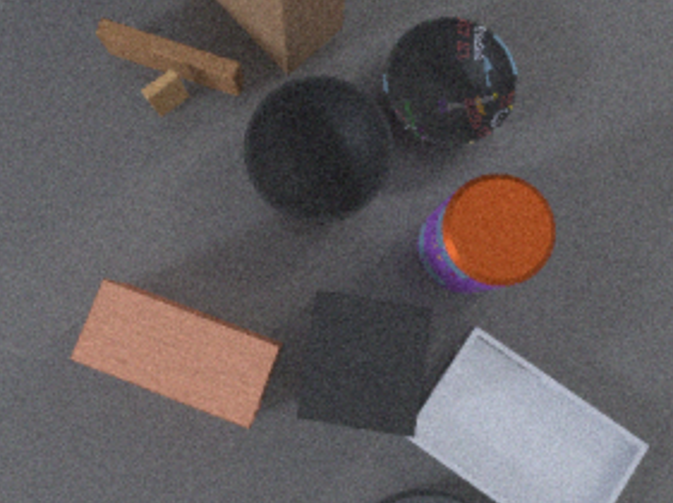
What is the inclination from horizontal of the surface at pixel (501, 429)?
about 0 deg

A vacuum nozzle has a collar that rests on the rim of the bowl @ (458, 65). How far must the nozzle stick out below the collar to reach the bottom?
about 3.0 cm

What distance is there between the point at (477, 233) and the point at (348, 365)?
about 10.9 cm

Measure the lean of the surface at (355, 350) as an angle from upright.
about 90 deg

